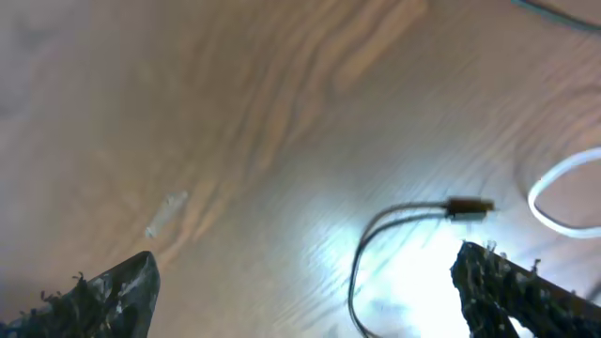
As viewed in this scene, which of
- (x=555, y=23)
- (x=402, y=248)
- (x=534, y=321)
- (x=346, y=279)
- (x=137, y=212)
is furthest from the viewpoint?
(x=137, y=212)

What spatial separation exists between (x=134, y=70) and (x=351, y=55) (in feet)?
0.697

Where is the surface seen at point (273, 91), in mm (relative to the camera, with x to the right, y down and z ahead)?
(-22, -70, 282)

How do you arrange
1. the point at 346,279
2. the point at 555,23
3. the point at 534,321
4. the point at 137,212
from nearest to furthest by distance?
the point at 534,321 < the point at 555,23 < the point at 346,279 < the point at 137,212

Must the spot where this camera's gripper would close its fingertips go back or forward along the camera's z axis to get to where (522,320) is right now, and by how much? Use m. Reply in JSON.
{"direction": "back", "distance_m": 0.028}

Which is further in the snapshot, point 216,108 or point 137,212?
point 137,212

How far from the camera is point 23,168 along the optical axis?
14.25 inches

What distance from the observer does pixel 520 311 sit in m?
0.068

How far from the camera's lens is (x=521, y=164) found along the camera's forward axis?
26.0cm

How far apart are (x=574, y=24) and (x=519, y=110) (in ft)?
0.223

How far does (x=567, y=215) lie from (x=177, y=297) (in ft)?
1.372

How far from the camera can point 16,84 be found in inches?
13.03

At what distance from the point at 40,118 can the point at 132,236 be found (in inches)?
6.52

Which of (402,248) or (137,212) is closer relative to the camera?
(402,248)

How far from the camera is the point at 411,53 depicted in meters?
0.252

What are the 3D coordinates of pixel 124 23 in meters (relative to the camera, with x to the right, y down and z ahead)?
(-0.166, -0.139, 0.290)

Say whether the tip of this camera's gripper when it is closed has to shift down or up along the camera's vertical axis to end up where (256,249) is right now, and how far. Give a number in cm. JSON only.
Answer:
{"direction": "down", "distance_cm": 5.5}

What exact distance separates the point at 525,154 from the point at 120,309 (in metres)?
0.303

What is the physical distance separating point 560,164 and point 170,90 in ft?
1.176

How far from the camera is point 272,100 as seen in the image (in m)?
0.284

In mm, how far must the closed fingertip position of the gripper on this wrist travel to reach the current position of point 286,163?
209

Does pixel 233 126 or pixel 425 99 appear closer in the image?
pixel 425 99

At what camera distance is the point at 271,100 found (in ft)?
0.934

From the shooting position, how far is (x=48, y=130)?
0.340m

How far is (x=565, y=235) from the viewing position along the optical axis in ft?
0.886

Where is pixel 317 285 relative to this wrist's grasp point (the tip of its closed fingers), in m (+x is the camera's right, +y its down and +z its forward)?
(0.022, 0.095, 0.238)

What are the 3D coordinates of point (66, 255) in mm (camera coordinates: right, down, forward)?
(-299, 114, 390)
